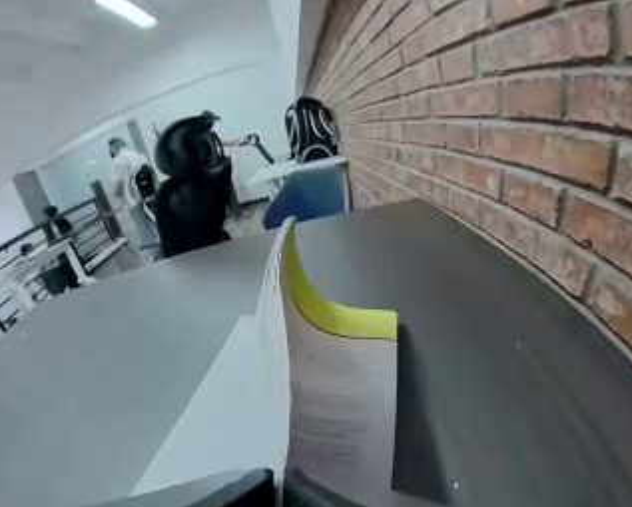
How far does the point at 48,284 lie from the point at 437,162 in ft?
11.853

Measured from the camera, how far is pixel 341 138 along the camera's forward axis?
182.4 centimetres

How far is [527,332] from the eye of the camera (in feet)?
0.867

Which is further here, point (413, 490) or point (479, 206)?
point (479, 206)

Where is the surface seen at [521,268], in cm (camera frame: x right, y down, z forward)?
(27.6, 0.9, 37.4)

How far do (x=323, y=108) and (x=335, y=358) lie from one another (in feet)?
6.434

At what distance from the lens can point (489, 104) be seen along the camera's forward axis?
40.0 centimetres

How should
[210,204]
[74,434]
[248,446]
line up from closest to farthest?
[248,446], [74,434], [210,204]

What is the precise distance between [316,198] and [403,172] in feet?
1.266

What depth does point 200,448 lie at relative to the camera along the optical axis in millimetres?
191

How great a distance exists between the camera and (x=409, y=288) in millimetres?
373

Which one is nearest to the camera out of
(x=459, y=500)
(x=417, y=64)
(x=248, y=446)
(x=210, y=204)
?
(x=459, y=500)

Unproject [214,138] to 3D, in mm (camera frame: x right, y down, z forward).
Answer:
(-337, -403, 1000)

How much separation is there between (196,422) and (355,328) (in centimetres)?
17.5

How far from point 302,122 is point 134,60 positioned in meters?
3.557

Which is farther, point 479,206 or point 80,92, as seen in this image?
point 80,92

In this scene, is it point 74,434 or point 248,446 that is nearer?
point 248,446

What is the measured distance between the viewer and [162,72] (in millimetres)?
3846

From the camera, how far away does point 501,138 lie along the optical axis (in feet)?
1.286

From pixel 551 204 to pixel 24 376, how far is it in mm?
803

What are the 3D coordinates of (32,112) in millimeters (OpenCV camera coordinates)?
(-4199, -2450, 3467)

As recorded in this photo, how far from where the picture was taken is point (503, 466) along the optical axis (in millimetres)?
151

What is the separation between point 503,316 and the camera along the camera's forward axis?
294 mm
